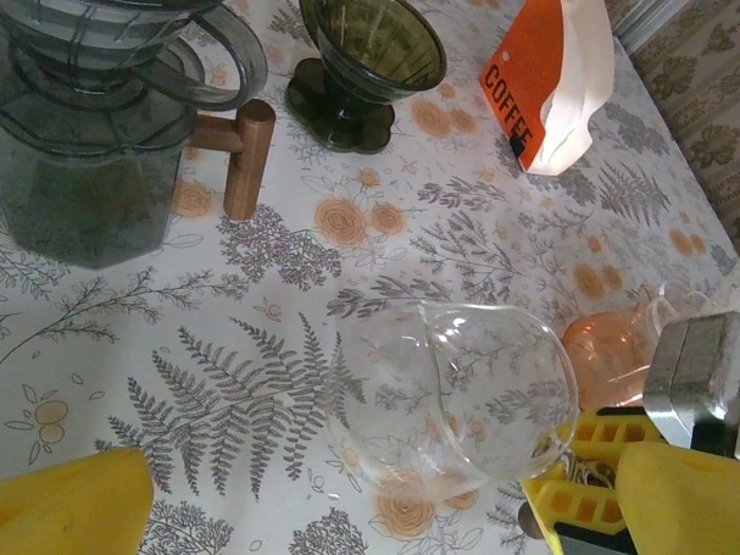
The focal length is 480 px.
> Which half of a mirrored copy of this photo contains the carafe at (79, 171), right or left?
right
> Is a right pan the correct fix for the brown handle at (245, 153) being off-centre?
no
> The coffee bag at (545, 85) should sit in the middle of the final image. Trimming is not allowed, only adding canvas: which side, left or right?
right
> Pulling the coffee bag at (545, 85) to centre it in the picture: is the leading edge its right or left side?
left
